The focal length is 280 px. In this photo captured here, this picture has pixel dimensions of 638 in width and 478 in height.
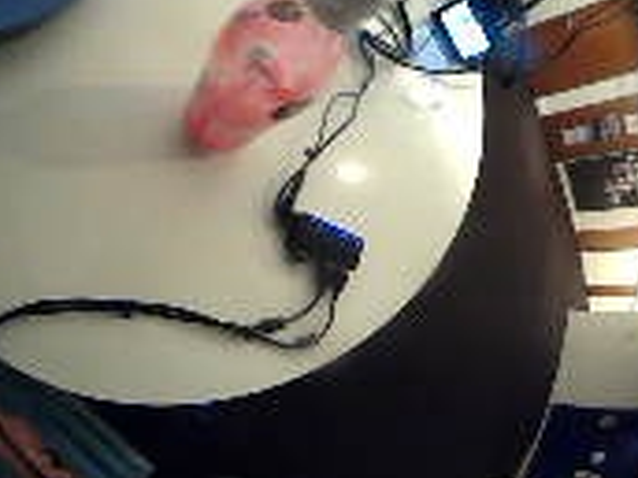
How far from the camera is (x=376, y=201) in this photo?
0.349 metres

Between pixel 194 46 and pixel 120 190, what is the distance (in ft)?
0.528

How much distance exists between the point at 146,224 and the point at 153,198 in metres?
0.024

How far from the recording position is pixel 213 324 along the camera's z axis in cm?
24.5

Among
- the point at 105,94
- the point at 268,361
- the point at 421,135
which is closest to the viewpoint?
the point at 105,94

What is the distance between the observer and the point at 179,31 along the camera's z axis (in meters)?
0.216

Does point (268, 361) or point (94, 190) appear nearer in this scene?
point (94, 190)

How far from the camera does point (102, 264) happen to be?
206mm

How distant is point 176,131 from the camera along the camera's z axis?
0.761 feet

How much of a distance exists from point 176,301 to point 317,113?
25.1 cm

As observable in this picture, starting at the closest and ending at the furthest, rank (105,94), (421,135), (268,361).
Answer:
(105,94) < (268,361) < (421,135)

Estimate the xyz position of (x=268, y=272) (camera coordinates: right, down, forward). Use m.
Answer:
(-0.049, 0.034, 0.281)

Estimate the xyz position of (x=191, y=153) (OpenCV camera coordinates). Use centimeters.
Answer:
(-12.2, -7.4, 24.3)

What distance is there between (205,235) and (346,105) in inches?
9.11

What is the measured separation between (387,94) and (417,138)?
0.084m

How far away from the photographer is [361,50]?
341mm

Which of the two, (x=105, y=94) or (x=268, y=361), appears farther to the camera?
(x=268, y=361)

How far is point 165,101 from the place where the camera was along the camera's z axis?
0.731ft

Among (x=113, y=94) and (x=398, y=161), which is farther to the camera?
(x=398, y=161)

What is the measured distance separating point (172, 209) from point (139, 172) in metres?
0.044

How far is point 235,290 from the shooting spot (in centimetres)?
26.5

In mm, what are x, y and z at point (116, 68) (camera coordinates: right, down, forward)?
(-194, -142, 193)

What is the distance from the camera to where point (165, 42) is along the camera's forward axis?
21.1 cm
